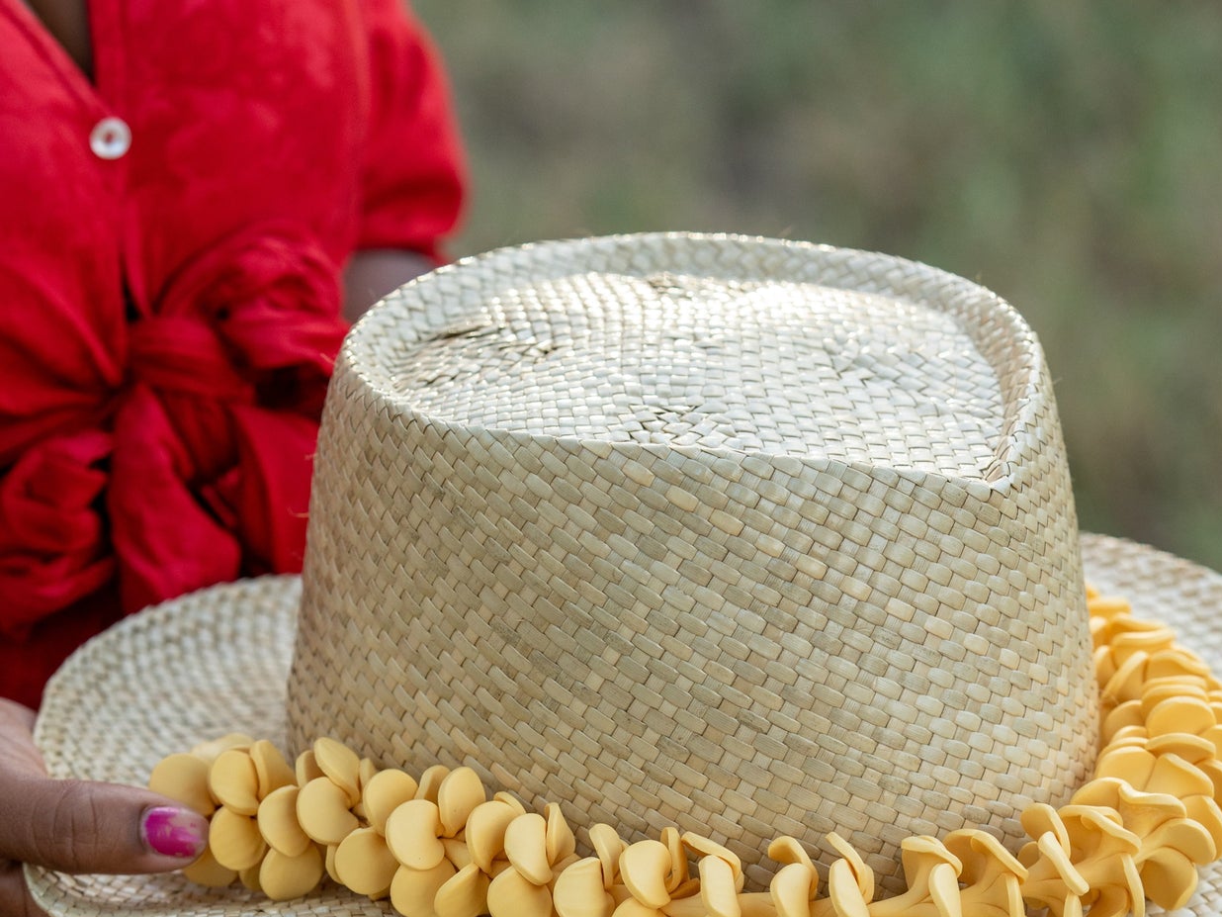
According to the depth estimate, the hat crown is 55 centimetres from the camera.
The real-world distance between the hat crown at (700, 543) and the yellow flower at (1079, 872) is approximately 12 centimetres.
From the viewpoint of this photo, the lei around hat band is 57 centimetres away.
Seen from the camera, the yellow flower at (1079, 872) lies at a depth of 57 centimetres.
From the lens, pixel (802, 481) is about 55 centimetres away.
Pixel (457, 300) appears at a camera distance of 65 centimetres.
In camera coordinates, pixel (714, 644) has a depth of 56 centimetres.
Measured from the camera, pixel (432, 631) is 58 centimetres away.
